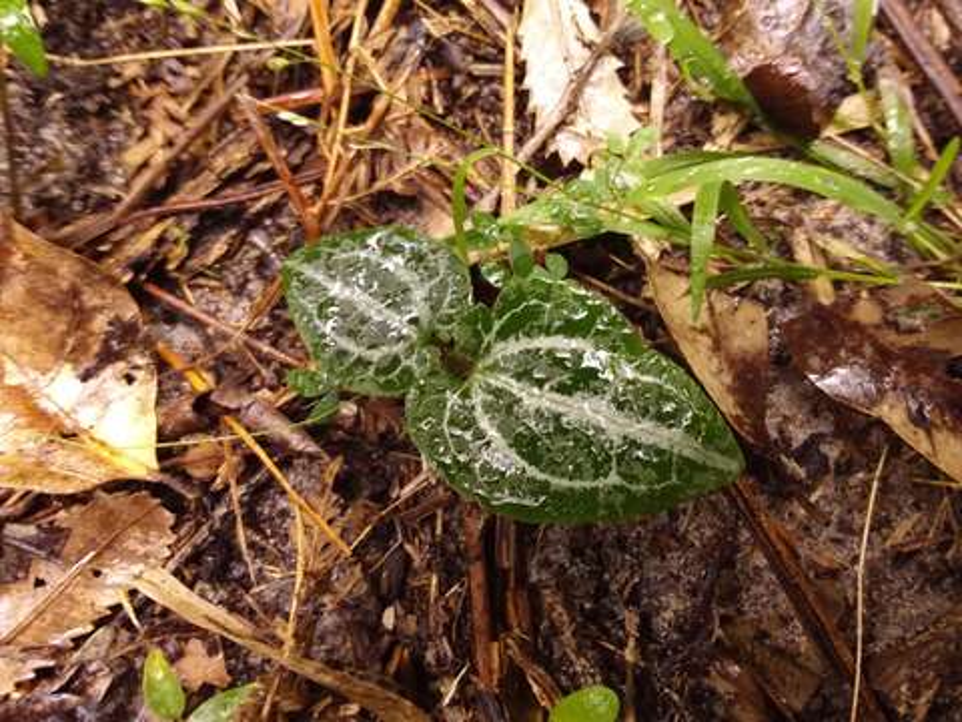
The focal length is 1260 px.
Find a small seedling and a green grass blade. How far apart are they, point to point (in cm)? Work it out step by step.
Small seedling: pixel (510, 380), depth ≈ 23.1 cm
Green grass blade: pixel (776, 175), depth ≈ 24.4 cm
Gap in the image plane ≈ 6.5 cm
Depth gap = 24.4 - 23.1 = 1.3 cm
Straight-line distance = √(gap in the image plane² + depth gap²) = √(6.5² + 1.3²) = 6.6 cm
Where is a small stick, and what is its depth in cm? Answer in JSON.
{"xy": [175, 53], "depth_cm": 27.0}
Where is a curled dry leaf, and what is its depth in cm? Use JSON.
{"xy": [720, 347], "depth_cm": 24.6}
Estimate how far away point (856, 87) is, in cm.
26.2
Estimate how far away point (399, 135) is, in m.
0.270
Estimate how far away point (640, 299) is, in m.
0.254
